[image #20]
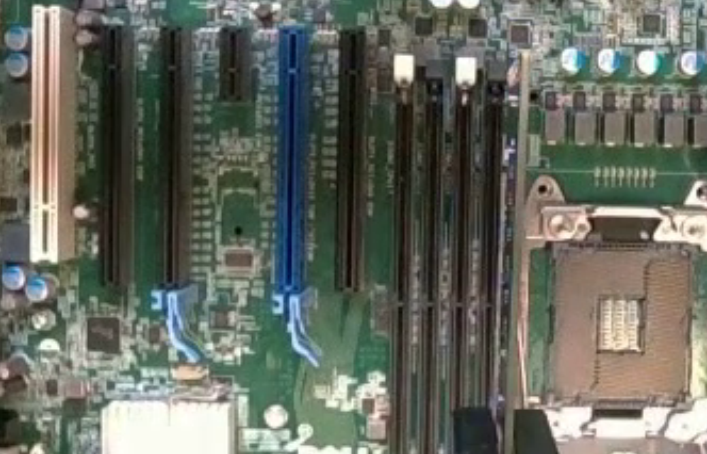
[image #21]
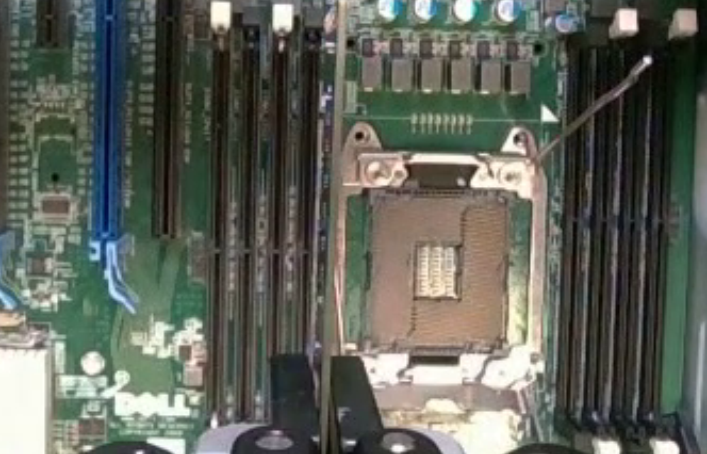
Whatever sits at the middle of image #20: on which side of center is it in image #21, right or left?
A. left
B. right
A
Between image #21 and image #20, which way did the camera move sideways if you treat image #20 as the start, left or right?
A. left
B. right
B
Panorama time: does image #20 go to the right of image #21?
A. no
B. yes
A
